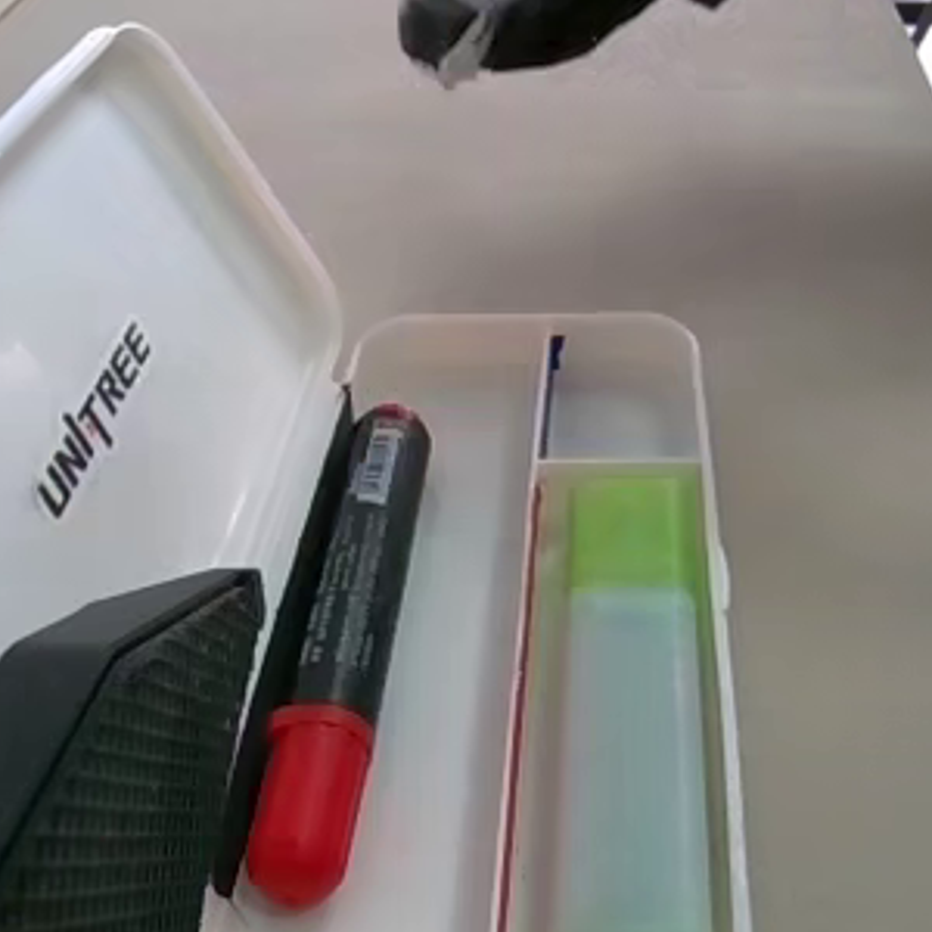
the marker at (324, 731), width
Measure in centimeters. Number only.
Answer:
1.6
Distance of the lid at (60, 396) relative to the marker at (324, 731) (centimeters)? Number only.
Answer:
7.1
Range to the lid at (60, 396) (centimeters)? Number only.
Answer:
20.0
